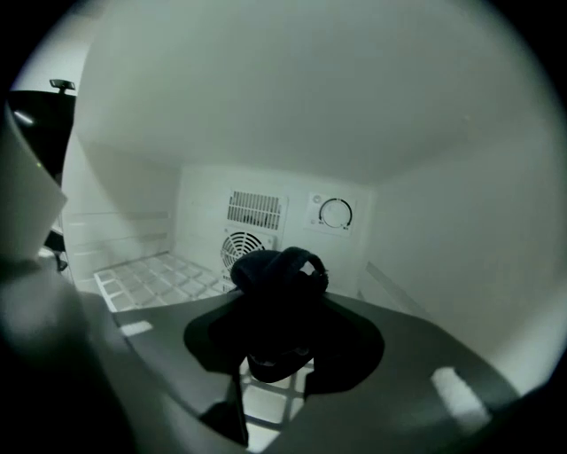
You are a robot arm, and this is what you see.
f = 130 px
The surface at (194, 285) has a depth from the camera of 16.6 centimeters.
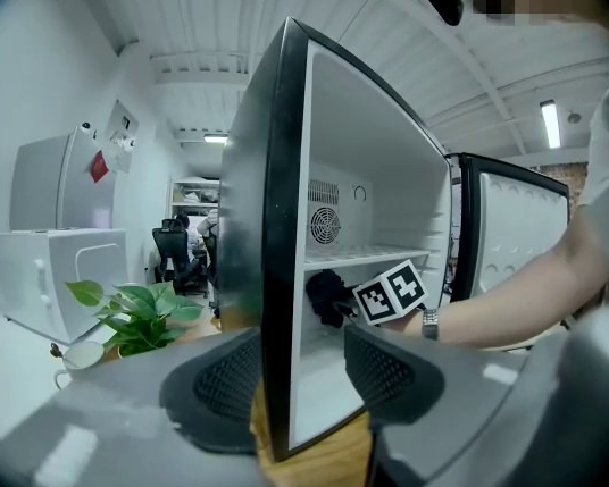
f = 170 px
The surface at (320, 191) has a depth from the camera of 37.3 centimeters.
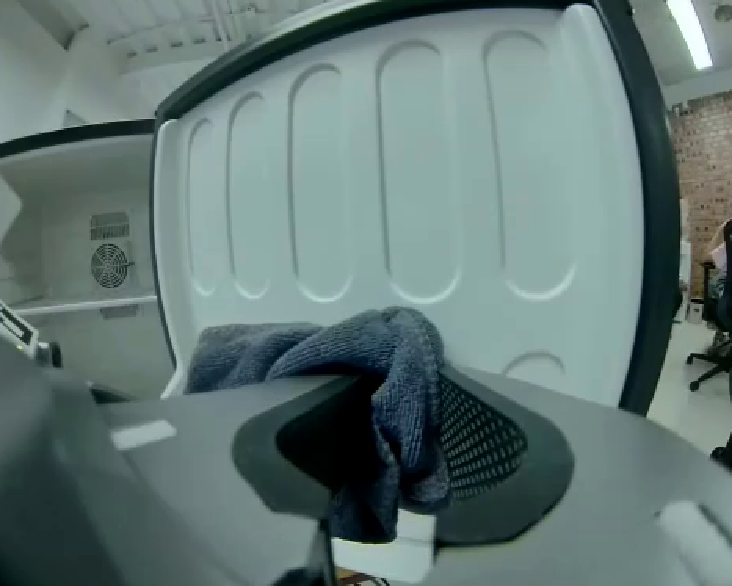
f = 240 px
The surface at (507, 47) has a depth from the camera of 6.8 centimeters.
